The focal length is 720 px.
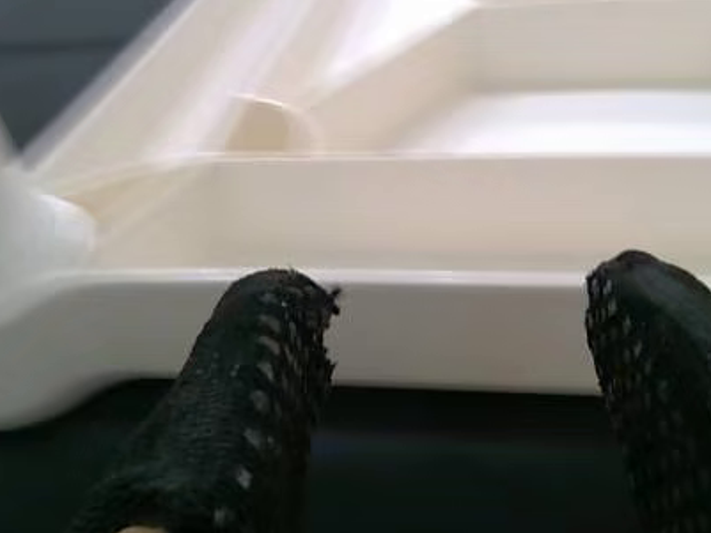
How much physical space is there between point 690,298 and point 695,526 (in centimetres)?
2.4

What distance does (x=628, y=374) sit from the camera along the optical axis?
82 mm

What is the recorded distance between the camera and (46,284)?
16.1 centimetres

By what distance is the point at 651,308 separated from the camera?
7.6cm

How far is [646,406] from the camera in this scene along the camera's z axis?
0.08 metres

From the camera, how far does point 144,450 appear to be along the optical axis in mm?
63

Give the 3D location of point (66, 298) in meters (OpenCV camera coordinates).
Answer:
(-0.063, 0.007, 0.160)

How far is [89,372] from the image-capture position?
0.17 meters

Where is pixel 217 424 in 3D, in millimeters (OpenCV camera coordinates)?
(-12, 14, 65)

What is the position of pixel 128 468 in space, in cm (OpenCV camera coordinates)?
(-1.9, 1.7, 6.1)

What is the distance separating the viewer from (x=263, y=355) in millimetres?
75

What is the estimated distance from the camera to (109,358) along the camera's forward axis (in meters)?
0.17

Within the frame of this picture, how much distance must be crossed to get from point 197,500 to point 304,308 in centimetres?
3.3

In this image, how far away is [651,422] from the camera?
76 mm
